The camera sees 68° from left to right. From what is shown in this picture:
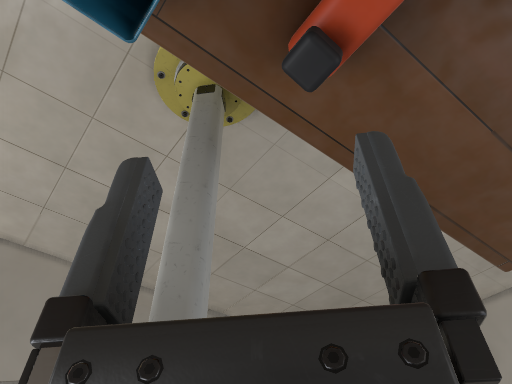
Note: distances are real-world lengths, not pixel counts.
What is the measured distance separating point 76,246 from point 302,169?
120.9cm

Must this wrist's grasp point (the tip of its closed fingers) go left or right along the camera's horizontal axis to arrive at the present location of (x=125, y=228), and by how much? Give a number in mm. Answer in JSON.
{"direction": "left", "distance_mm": 35}

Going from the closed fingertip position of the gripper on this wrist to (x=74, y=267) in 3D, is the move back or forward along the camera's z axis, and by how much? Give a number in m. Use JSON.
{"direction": "back", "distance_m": 0.034}

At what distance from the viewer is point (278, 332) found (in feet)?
0.219

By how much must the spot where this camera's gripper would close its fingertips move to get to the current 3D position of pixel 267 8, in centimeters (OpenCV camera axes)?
(1.3, -18.3, 26.6)

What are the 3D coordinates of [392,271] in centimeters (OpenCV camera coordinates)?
(3.3, 1.9, 9.2)

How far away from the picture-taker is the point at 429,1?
39.2 centimetres

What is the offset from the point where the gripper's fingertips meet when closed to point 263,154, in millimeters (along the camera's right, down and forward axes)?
(31, -139, 1358)

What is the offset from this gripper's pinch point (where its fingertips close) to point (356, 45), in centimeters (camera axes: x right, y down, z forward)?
(10.0, -13.5, 24.1)

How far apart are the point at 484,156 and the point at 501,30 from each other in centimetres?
19.0

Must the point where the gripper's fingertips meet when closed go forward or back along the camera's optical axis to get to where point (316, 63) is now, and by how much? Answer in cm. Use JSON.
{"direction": "forward", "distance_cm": 22.6}

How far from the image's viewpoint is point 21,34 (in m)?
1.144

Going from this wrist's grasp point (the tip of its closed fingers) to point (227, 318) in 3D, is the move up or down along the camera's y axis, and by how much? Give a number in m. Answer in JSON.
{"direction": "down", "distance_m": 0.034}

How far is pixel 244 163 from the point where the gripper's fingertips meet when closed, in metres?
1.394

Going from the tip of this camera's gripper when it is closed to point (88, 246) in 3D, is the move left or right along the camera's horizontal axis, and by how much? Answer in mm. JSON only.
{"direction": "left", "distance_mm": 44}

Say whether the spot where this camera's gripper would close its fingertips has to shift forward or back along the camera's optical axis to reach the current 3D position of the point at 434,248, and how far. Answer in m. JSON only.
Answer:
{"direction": "back", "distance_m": 0.044}

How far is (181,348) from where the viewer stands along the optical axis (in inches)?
2.64

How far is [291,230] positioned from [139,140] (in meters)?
0.826

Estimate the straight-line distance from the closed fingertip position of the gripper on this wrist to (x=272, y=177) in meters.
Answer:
1.449

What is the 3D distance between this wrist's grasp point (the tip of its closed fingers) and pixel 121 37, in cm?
24.8
